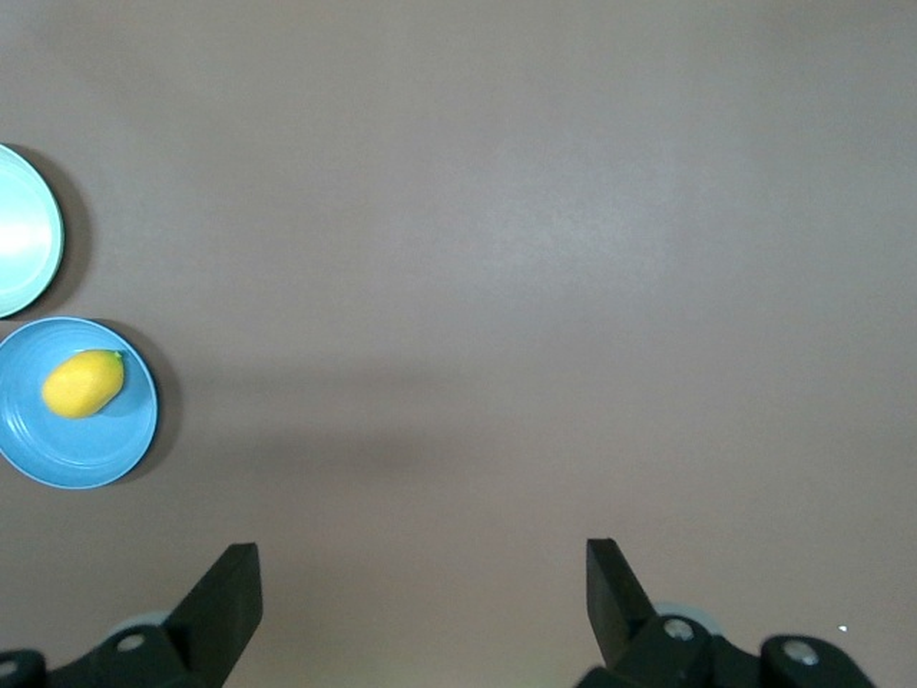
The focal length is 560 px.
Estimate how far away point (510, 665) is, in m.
0.670
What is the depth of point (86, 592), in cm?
67.1
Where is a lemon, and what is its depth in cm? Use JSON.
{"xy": [88, 380], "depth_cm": 58.2}
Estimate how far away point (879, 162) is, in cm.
59.6
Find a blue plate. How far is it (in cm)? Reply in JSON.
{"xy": [88, 452], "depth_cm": 64.1}
